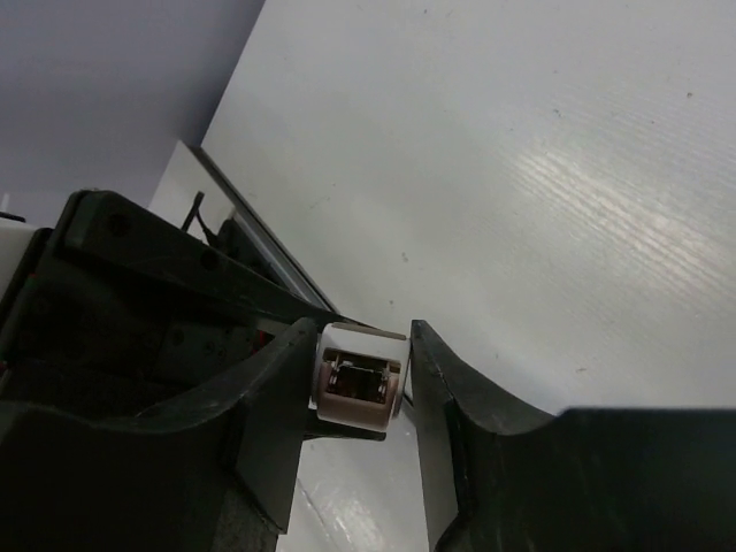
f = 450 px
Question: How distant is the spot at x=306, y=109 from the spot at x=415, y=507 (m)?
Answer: around 0.400 m

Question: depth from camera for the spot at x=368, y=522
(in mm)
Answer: around 377 mm

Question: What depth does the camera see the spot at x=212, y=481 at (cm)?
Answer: around 6.1 cm

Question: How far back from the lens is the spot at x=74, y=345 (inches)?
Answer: around 5.8 in

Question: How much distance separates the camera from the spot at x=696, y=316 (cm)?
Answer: around 25.2 cm

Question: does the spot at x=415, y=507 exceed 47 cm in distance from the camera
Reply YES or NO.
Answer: NO

